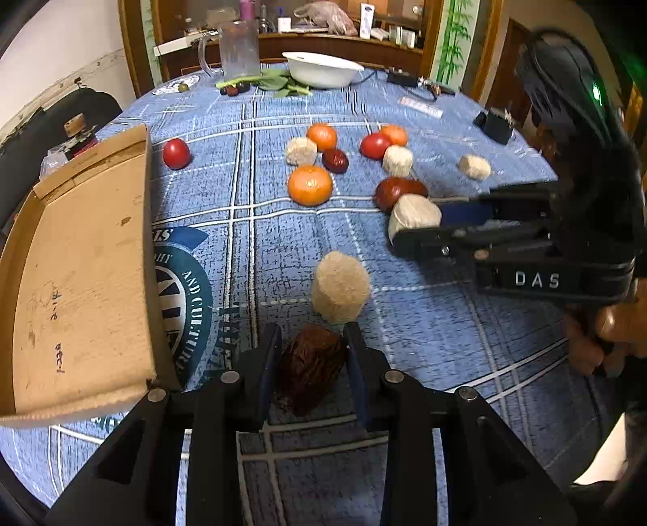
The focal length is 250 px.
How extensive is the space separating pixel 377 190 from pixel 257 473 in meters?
0.200

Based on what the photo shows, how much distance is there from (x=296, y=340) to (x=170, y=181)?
0.663 feet

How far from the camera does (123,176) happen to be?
21.4 cm

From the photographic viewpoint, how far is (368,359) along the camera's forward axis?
0.089 metres

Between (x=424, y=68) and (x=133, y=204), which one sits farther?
(x=424, y=68)

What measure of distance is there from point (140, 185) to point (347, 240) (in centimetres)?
21.4

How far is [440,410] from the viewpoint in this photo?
63 mm

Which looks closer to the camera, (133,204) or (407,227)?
(407,227)

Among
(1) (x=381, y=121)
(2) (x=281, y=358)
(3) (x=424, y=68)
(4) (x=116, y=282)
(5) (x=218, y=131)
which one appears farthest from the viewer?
(3) (x=424, y=68)

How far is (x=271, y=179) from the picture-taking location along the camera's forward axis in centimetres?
20.8

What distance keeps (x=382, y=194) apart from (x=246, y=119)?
22.1 centimetres

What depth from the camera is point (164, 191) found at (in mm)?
200

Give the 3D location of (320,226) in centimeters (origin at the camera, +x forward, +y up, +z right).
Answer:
(17.7, 2.7, 0.6)

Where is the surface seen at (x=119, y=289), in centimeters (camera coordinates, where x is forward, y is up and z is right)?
(13.7, -1.7, -13.5)

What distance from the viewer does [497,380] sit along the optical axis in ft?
0.366

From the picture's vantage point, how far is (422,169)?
0.231m

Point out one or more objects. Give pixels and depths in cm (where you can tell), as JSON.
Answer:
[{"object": "dark wrinkled date", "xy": [311, 368], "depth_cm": 10.0}, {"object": "cardboard tray", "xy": [81, 263]}, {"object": "blue plaid desk", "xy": [404, 344], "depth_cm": 12.9}]

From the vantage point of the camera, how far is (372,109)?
0.321 metres
